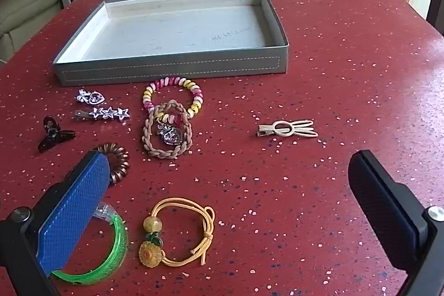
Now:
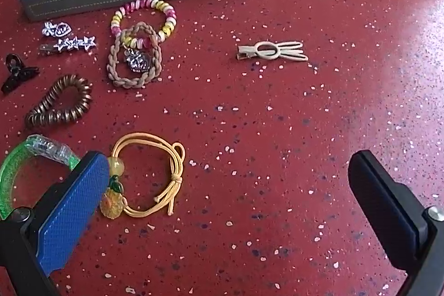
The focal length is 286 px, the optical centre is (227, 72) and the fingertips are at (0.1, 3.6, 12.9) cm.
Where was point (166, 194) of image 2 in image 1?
[199, 248]
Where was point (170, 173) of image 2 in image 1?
[202, 231]
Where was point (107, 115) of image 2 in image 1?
[144, 181]
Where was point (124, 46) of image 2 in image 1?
[158, 120]
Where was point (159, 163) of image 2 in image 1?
[191, 223]
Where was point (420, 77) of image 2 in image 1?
[415, 145]
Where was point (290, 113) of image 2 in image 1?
[303, 182]
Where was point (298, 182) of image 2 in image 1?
[309, 238]
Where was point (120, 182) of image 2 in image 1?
[160, 238]
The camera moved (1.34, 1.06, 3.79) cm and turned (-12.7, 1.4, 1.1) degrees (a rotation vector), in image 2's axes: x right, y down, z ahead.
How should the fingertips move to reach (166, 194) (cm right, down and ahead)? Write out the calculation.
Same point in image 1: (199, 248)
Lens distortion: noticeable, but triangulation still works here
Corrected for the turn = (199, 248) rotated by (12.7, -1.4, -1.1) degrees = (198, 171)
Shift in x = 198 - 166 = 32 px
Pixels from centre = 198 - 227 = -29 px
Depth = (focal length * move right - pixels from centre * move ahead) / shift = (286 * 1.34 - (-29) * 3.79) / 32 = (383.24 - (-109.91)) / 32 = 493.15 / 32 = 15.4 cm
Right of the camera: about -3.6 cm
Down from the camera: about 7.1 cm
From the fingertips = (right, down, depth) - fingertips = (-3.6, 7.1, 15.4) - (0.1, 3.6, 12.9) = (-3.7, 3.5, 2.5) cm
Would the fingertips close on that exact spot? no
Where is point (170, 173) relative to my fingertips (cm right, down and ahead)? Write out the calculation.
Same point in image 1: (202, 231)
Lens distortion: noticeable, but triangulation still works here
Corrected for the turn = (202, 231) rotated by (12.7, -1.4, -1.1) degrees = (200, 157)
Shift in x = 200 - 170 = 30 px
Pixels from centre = 200 - 227 = -27 px
Depth = (focal length * move right - pixels from centre * move ahead) / shift = (286 * 1.34 - (-27) * 3.79) / 30 = (383.24 - (-102.33)) / 30 = 485.57 / 30 = 16.2 cm
Right of the camera: about -3.4 cm
Down from the camera: about 6.0 cm
From the fingertips = (right, down, depth) - fingertips = (-3.4, 6.0, 16.2) - (0.1, 3.6, 12.9) = (-3.5, 2.4, 3.3) cm
Would the fingertips close on that exact spot? no
